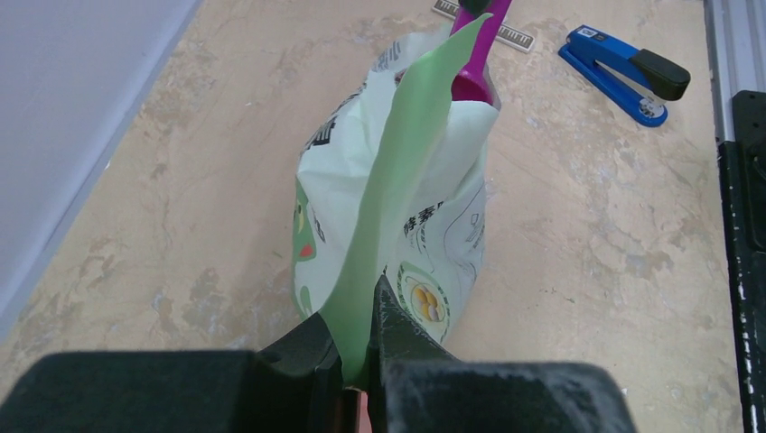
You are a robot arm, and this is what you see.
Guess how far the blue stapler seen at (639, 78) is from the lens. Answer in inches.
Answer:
16.8 in
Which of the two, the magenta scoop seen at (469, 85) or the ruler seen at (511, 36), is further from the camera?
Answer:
The ruler
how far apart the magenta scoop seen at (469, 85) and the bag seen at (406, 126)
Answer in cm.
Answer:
11.6 cm
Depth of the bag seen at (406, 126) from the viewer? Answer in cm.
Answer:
11.0 cm
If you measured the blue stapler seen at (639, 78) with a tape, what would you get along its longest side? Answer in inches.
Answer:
5.7 in
